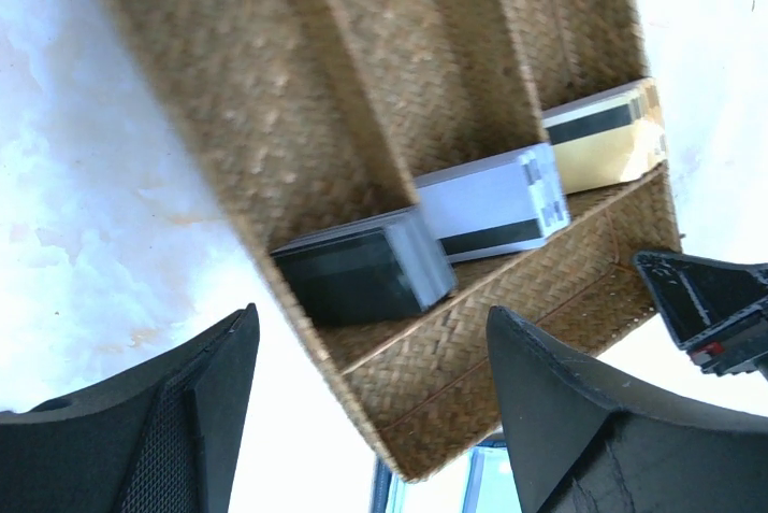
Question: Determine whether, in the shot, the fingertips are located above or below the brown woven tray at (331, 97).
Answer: The fingertips appear below the brown woven tray at (331, 97) in the shot.

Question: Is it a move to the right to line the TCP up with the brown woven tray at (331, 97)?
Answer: no

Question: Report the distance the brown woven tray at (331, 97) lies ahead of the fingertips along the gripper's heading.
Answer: I'd say 144 millimetres.

